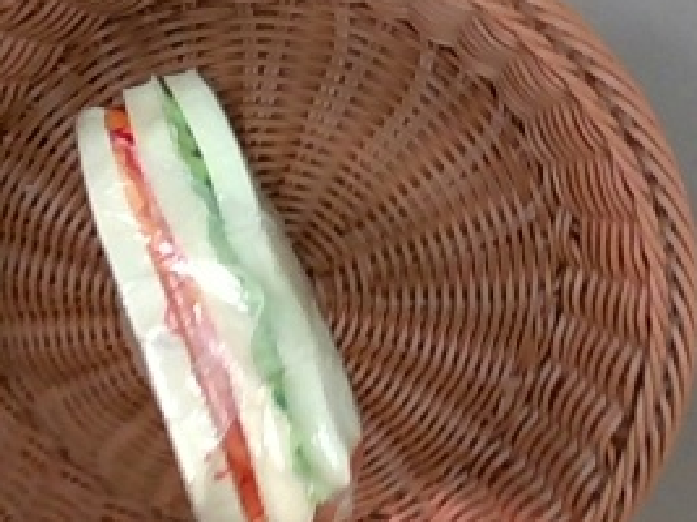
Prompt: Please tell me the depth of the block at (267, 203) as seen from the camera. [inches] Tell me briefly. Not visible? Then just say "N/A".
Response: N/A

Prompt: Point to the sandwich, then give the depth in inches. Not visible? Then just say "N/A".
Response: (217, 314), 11.8 inches

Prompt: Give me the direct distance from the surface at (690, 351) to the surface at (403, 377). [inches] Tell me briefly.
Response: From the surface at (690, 351) to the surface at (403, 377) it is 4.2 inches.

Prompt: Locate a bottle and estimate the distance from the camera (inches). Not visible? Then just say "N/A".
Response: N/A

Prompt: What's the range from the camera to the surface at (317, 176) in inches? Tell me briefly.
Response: The surface at (317, 176) sits 14.4 inches from the camera.

